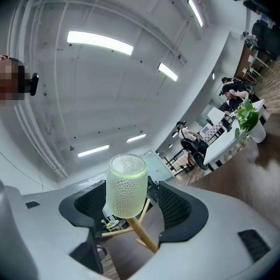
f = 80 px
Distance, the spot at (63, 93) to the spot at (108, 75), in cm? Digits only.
138
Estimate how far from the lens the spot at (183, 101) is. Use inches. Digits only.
146
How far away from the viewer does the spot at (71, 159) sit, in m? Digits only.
3.00
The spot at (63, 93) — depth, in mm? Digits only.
1484
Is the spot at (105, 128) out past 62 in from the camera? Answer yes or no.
yes
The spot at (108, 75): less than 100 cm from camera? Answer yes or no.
no
